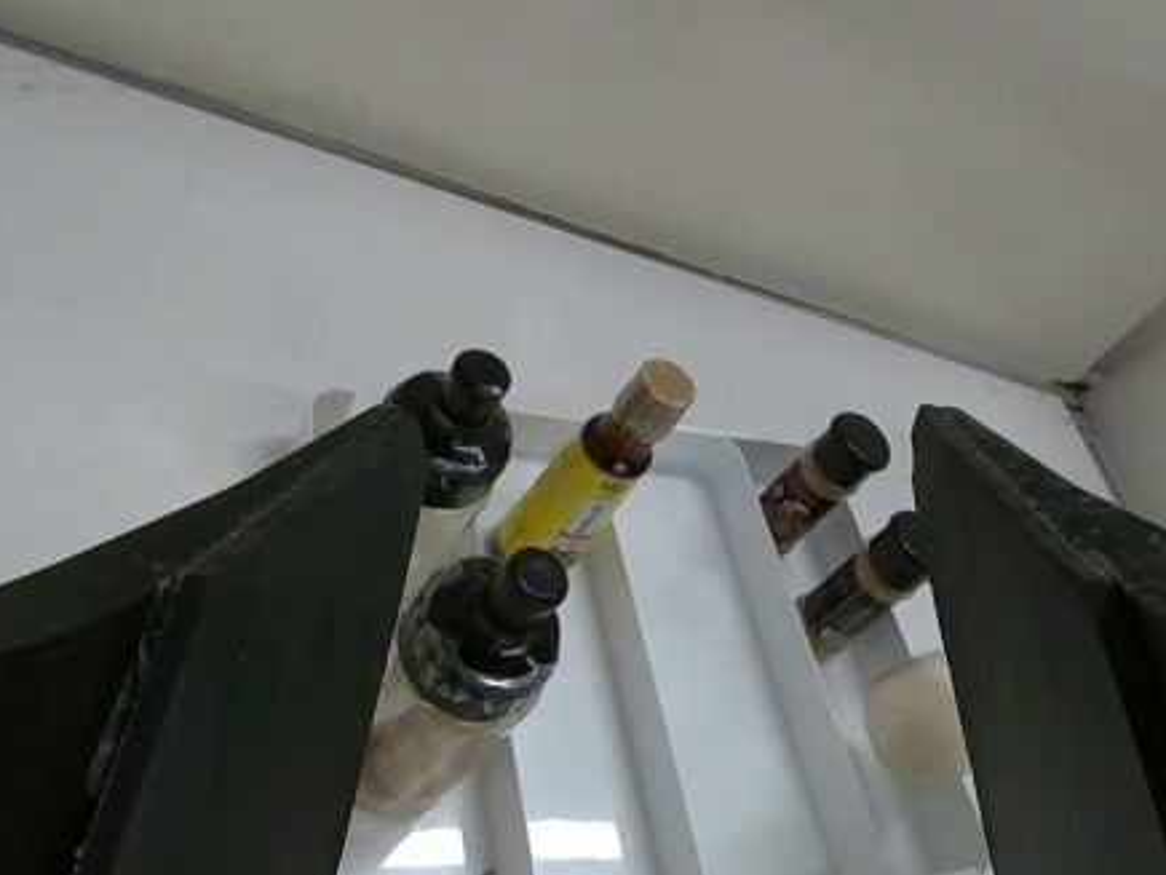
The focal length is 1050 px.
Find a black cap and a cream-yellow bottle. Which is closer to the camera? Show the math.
Black cap: pixel (849, 450), depth: about 59.6 cm
Cream-yellow bottle: pixel (557, 517), depth: about 50.3 cm
Compare the depths: 50.3 < 59.6
Answer: cream-yellow bottle
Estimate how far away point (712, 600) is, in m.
0.600
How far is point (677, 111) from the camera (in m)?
0.749
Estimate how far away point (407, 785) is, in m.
0.414
